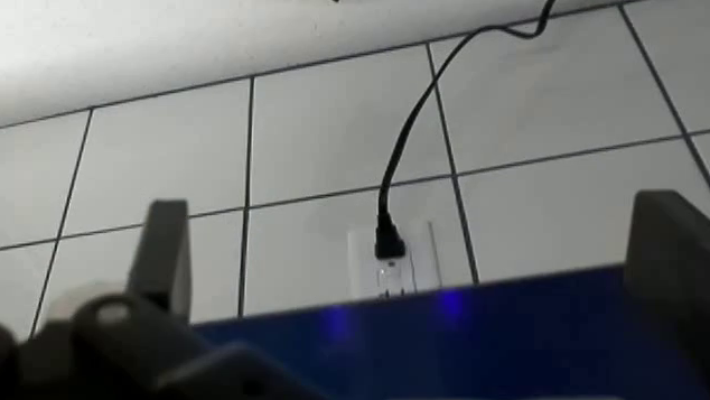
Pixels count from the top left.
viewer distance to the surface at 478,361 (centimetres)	26.6
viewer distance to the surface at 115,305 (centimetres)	11.3
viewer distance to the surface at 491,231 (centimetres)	73.6
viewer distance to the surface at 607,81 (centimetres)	83.4
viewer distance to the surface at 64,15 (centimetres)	85.3
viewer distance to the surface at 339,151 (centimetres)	83.6
